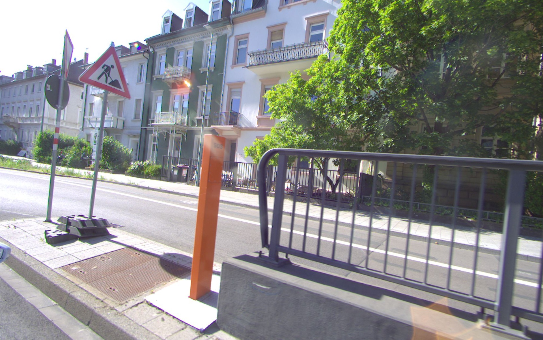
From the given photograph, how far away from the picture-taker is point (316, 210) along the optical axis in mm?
10466

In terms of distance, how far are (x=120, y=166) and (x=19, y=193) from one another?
567 inches

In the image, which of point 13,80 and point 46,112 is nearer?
point 46,112

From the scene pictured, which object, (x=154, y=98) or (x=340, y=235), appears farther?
(x=154, y=98)

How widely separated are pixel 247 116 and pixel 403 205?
13.0 m

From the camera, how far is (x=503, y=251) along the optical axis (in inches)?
256

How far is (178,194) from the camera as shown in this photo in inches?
477

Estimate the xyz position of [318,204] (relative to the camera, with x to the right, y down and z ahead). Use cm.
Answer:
(200, 114, 1206)

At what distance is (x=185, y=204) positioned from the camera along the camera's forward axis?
31.3 feet

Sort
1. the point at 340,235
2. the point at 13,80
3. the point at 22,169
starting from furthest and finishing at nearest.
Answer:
the point at 13,80 > the point at 22,169 > the point at 340,235

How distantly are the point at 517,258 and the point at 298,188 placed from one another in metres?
6.73

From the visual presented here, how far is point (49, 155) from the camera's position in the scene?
2625cm

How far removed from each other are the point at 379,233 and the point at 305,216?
2302 mm

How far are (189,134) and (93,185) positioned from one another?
38.9ft

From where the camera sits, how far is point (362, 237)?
7051 millimetres

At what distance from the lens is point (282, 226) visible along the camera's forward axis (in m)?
7.36

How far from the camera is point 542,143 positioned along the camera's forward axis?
11.0 meters

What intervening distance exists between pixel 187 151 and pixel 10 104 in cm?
4455

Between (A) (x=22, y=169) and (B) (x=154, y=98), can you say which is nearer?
(A) (x=22, y=169)

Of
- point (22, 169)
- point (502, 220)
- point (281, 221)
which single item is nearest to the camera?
point (281, 221)

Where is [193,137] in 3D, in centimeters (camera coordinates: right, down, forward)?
(-665, -324, 2330)

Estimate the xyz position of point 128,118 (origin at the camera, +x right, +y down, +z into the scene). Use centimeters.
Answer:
(-1467, -576, 2844)

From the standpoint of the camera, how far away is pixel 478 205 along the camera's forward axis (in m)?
13.0
